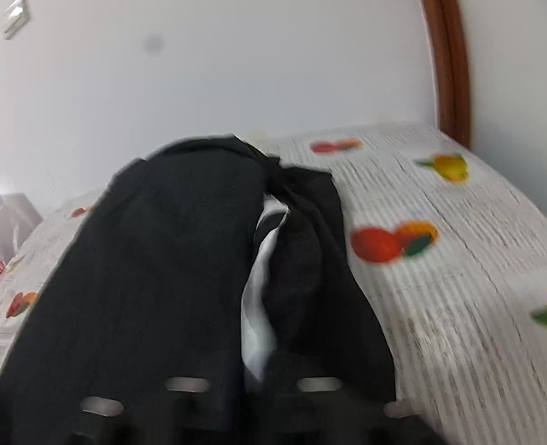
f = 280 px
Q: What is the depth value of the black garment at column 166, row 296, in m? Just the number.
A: 0.181
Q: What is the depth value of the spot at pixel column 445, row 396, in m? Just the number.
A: 0.112
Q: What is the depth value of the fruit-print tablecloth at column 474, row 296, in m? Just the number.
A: 0.156
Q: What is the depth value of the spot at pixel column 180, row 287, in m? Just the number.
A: 0.183
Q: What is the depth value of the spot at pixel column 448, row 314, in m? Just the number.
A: 0.152
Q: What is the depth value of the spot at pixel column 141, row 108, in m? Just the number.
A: 0.444
